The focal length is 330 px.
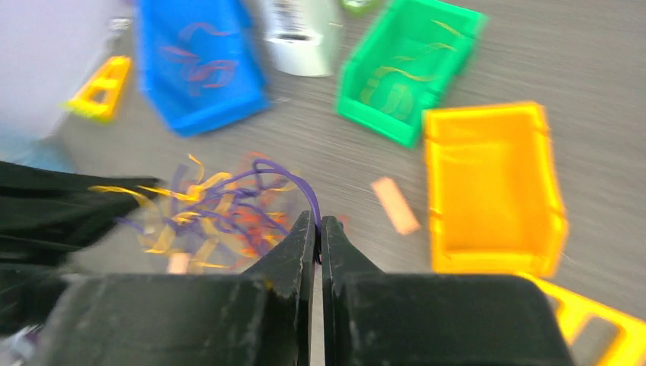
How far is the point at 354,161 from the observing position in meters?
0.470

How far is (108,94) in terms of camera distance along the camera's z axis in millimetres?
610

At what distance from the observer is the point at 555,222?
1.036 feet

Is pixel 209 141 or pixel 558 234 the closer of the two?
pixel 558 234

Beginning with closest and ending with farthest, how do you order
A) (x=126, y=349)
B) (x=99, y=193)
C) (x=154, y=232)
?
(x=126, y=349), (x=99, y=193), (x=154, y=232)

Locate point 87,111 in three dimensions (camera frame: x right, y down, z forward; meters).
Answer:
(-0.440, -0.134, 0.603)

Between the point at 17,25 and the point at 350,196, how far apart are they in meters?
0.676

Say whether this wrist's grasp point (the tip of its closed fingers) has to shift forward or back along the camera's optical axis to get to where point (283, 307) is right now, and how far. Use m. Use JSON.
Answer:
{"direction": "back", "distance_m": 0.105}

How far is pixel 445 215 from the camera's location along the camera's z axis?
415 mm

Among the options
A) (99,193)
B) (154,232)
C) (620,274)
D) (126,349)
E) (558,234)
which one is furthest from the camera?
(154,232)

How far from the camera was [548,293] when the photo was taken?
353mm

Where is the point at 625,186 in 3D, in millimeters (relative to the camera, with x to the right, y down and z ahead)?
(349, 3, 379)

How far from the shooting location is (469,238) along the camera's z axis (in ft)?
1.312

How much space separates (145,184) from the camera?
283 millimetres

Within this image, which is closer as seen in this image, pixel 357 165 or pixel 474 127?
pixel 474 127

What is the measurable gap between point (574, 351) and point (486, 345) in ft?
1.400

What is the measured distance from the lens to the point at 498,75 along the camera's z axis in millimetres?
459

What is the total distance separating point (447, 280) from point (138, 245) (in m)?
0.574

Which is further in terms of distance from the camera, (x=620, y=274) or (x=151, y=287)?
(x=620, y=274)

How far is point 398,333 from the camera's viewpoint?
3.1cm

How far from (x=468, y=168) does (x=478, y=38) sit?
0.684 ft

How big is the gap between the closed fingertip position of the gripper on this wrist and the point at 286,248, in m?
0.051

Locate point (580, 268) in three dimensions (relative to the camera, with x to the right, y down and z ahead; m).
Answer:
(0.286, 0.095, 0.365)

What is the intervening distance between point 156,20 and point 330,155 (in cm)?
36.9

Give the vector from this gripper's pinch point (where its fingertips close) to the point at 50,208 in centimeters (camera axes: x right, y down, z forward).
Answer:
(-19.7, 0.1, 8.8)

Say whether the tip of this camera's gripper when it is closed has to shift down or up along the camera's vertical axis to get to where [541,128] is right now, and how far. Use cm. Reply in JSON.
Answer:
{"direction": "up", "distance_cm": 7.6}

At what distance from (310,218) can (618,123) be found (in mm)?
463
